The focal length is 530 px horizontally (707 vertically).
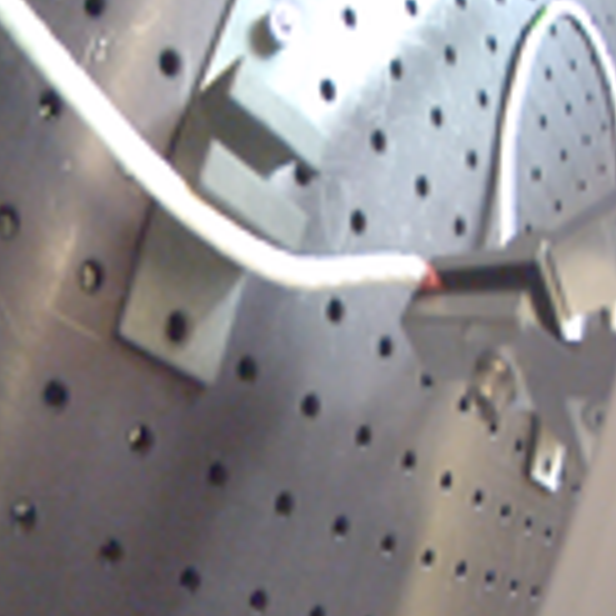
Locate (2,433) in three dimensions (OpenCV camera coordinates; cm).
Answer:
(-7.3, 2.2, 11.1)

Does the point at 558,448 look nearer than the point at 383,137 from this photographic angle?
No

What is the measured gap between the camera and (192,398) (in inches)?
5.54

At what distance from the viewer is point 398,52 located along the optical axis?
0.187 metres

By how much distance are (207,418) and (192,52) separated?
3.04 inches

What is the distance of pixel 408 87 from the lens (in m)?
0.189

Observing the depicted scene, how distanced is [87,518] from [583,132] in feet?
0.979

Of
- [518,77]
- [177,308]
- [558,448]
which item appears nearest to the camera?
[177,308]

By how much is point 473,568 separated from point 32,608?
179 mm

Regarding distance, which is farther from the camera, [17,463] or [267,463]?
[267,463]

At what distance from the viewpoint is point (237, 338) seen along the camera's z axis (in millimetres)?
149

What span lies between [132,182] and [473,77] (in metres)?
0.153

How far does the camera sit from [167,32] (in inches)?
5.30

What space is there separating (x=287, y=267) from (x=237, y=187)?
0.059 ft

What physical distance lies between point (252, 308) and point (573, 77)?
237 mm

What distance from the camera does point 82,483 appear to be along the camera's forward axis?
4.82 inches

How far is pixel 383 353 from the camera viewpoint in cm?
18.9

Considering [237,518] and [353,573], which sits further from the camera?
[353,573]

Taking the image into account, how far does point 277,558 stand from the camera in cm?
15.7

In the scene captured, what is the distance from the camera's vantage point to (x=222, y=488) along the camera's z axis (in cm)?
14.6

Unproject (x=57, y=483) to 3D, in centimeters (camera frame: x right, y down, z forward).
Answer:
(-6.2, 3.3, 11.8)

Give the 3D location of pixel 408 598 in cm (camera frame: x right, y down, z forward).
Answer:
(3.9, 8.5, 19.1)

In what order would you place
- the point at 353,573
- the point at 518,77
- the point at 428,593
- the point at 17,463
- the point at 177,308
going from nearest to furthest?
1. the point at 17,463
2. the point at 177,308
3. the point at 353,573
4. the point at 428,593
5. the point at 518,77
